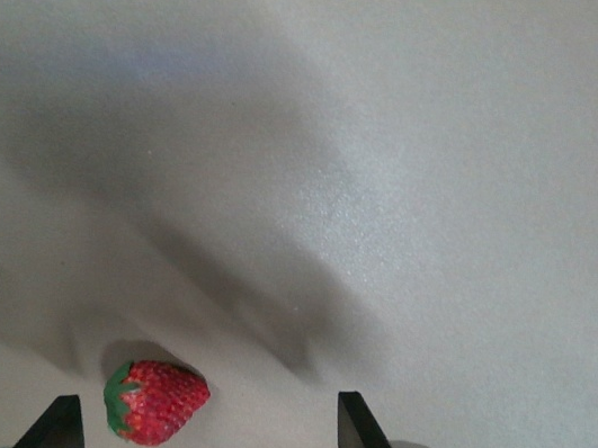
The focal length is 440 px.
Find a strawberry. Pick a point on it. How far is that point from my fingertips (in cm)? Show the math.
Where the fingertips would meet: pixel (211, 414), depth ≈ 16.4 cm
Strawberry: pixel (153, 397), depth ≈ 15.5 cm
Forward = object depth − fingertip depth = 15.5 − 16.4 = -0.9 cm
Right of the fingertips ≈ -2.0 cm
Down from the fingertips ≈ -0.9 cm
Distance = √(forward² + right² + down²) = √((-0.9)² + (-2.0)² + (-0.9)²) = 2.4 cm
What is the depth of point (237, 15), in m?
0.14
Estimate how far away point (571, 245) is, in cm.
16.5
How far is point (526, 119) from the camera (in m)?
0.15
